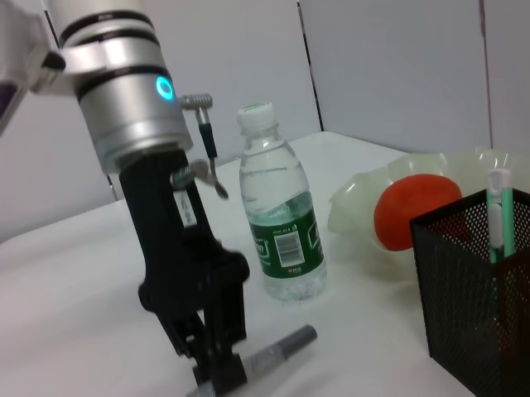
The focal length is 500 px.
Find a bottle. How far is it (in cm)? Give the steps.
Position in the image: (273, 179)
Edge pixels: (253, 104), (302, 299)
Size in pixels = √((302 - 253)² + (299 - 104)²) = 201 px
Real size ≈ 17.8 cm
Distance from the camera = focal length × real size / size in pixels = 500 × 17.8 / 201 = 44.3 cm
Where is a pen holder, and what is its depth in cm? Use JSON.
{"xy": [475, 299], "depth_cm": 27.8}
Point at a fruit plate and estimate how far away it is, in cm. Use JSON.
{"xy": [354, 203], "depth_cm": 52.9}
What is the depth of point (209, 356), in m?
0.309
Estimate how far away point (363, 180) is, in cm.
54.8
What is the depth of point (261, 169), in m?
0.411
